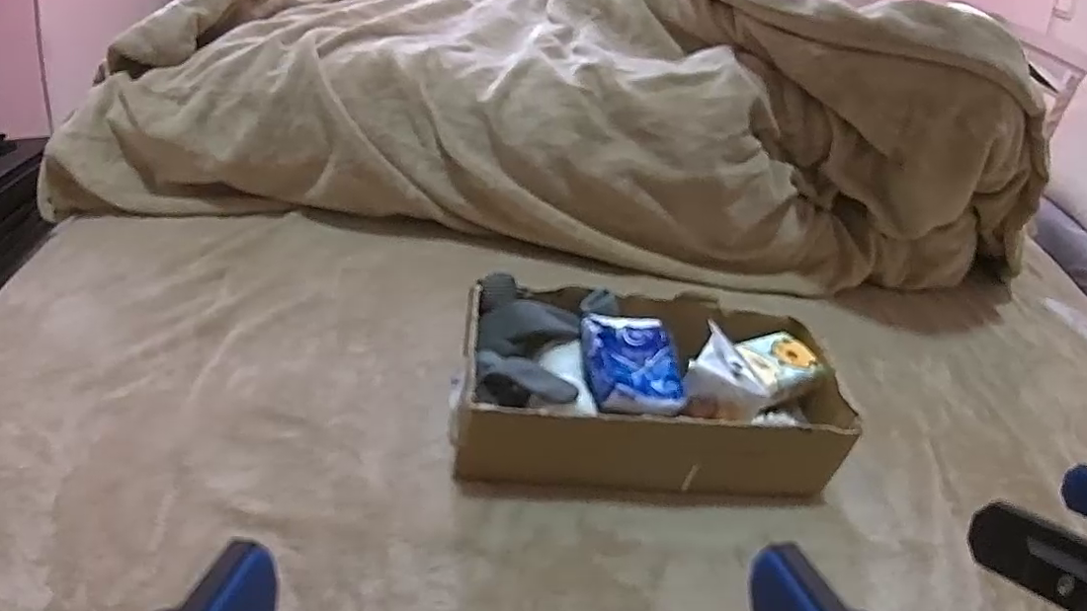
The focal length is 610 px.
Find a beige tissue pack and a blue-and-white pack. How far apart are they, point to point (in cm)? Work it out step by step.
Beige tissue pack: pixel (786, 359), depth ≈ 39.1 cm
Blue-and-white pack: pixel (632, 364), depth ≈ 37.3 cm
Gap across the image ≈ 11.6 cm
Depth gap = 39.1 − 37.3 = 1.8 cm
Total distance = √(gap across the image² + depth gap²) = √(11.6² + 1.8²) = 11.7 cm
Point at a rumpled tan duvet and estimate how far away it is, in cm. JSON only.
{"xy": [563, 122], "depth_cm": 53.8}
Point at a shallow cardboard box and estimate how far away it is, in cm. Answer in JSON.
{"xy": [642, 453], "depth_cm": 34.9}
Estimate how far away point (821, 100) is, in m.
0.517
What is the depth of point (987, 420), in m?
0.475
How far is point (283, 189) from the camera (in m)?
0.587
